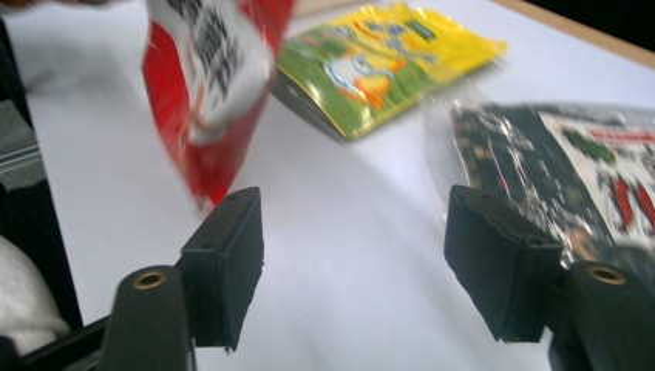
Q1. How much deeper does the surface at (595, 122) sit in the image than the surface at (110, 224)?
A1. 3.7 cm.

Q2. How much deeper does the surface at (383, 39) sit in the image than the surface at (586, 224)?
A2. 14.4 cm.

Q3. How much deeper does the surface at (414, 153) sit in the image than the surface at (297, 333)?
A3. 8.1 cm.

Q4. Looking at this photo, what's the depth of the surface at (331, 333)?
A4. 16.3 cm.

Q5. dist the surface at (595, 122) to the surface at (110, 224)?
A5. 32.8 cm.

